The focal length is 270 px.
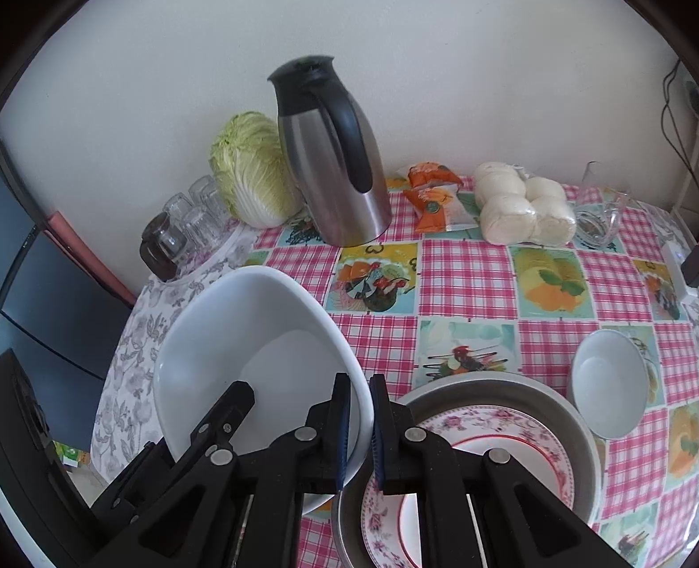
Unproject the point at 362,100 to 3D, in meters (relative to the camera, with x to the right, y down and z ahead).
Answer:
(0.020, -0.326, 0.403)

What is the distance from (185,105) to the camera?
416 millimetres

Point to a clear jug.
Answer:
[600, 218]

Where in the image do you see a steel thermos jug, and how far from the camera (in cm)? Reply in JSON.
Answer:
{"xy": [333, 174], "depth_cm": 32.0}

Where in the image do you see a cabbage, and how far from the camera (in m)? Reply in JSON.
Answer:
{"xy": [251, 170], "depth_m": 0.363}

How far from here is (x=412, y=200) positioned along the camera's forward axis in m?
0.399

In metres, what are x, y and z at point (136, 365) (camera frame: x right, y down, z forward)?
(-0.421, 0.146, 0.396)

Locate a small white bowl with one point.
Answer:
(611, 383)

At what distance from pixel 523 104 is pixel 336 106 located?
0.365 meters

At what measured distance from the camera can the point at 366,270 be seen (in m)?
0.375

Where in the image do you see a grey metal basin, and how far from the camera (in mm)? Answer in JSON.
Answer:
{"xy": [569, 423], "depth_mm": 152}

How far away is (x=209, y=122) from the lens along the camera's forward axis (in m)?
0.455

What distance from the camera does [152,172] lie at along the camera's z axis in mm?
565

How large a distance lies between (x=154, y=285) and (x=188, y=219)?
215 millimetres

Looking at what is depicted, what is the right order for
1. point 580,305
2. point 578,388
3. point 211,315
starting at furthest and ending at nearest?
point 580,305
point 578,388
point 211,315

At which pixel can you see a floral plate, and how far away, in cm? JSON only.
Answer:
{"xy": [498, 440], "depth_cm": 18.3}

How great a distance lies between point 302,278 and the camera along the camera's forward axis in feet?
1.288

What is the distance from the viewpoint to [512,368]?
0.806ft

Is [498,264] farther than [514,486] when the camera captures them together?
Yes

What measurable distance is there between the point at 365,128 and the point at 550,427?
38.1cm

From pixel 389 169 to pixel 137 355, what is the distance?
627 mm

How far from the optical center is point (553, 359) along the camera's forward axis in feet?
0.773

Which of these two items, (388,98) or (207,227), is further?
(207,227)
